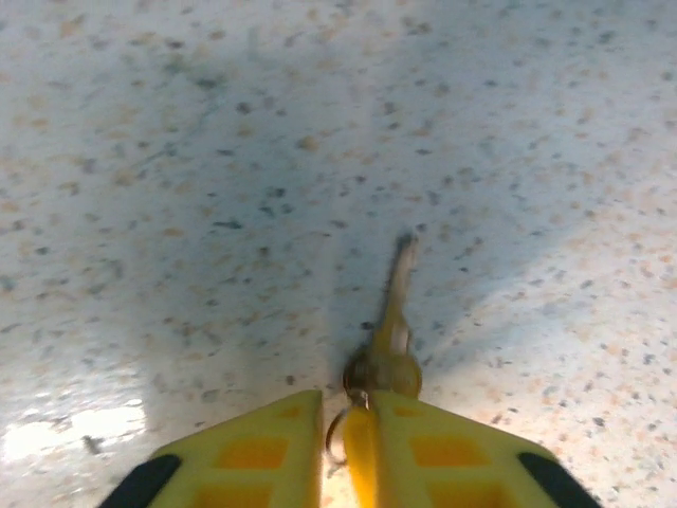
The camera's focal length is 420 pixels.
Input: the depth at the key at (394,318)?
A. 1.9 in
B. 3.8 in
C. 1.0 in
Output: B
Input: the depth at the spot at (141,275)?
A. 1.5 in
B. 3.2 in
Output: B
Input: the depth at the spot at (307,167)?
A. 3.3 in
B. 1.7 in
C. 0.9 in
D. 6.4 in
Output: A
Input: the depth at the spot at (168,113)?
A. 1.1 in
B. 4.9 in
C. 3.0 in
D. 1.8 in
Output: C
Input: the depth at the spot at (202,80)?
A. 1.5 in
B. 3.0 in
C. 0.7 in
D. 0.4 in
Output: B
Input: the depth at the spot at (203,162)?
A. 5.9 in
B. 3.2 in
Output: B
